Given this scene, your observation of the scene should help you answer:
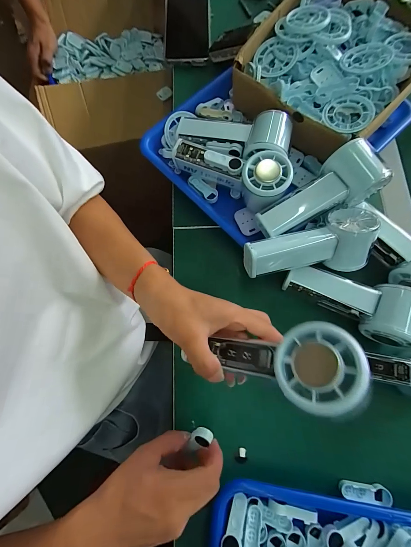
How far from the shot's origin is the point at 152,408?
1.189 feet

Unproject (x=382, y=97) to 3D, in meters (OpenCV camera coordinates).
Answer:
(0.218, -0.216, 0.309)

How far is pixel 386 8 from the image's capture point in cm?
31.5

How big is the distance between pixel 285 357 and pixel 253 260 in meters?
0.123

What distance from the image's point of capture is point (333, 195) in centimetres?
28.8

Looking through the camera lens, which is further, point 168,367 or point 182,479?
point 168,367

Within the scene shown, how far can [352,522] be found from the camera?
252mm

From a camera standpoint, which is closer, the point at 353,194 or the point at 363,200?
the point at 353,194

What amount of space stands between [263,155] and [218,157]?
2.13 inches

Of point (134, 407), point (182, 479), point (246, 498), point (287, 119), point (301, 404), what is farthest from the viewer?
point (134, 407)

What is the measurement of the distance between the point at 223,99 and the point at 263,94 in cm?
9.5

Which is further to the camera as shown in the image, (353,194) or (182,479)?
(353,194)

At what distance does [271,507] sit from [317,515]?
4.9 cm

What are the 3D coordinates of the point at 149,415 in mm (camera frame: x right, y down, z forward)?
(-80, 203, 359)

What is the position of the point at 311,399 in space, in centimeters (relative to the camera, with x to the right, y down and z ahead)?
(6.7, 8.0, 15.9)

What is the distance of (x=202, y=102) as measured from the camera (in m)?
0.376

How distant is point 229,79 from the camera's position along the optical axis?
37.8 centimetres

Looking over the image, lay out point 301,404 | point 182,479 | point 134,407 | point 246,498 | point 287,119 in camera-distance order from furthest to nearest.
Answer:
point 134,407 → point 287,119 → point 246,498 → point 182,479 → point 301,404

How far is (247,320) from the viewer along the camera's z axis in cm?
22.9

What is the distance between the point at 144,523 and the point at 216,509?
0.262 feet

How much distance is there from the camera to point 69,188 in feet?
0.821

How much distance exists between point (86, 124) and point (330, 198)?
0.667 metres

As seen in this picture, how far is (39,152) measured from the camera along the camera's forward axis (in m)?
0.224
